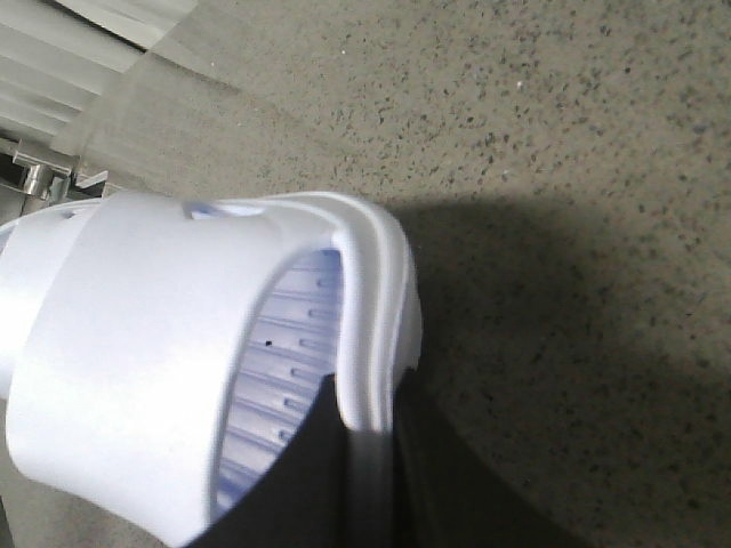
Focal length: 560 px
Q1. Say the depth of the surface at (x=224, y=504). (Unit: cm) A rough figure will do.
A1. 14 centimeters

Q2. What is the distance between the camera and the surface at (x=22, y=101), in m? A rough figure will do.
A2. 1.17 meters

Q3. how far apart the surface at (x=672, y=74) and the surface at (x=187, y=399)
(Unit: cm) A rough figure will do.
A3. 16 centimeters

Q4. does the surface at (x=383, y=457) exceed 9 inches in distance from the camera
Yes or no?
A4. No

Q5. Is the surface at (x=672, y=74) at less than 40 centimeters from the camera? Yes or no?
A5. Yes

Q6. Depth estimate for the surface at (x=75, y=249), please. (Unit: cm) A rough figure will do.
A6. 14 centimeters

